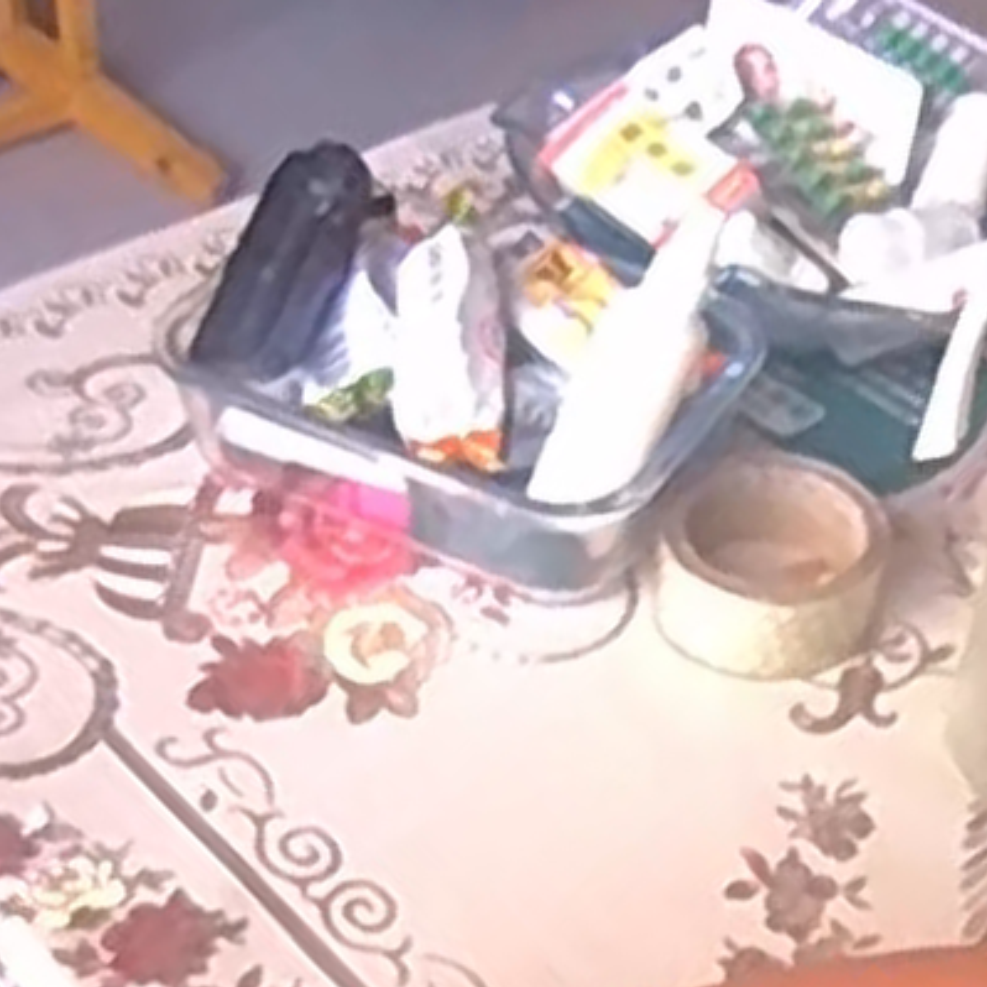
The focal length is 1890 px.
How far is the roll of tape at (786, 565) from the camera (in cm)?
72.9
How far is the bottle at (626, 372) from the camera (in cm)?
67.3
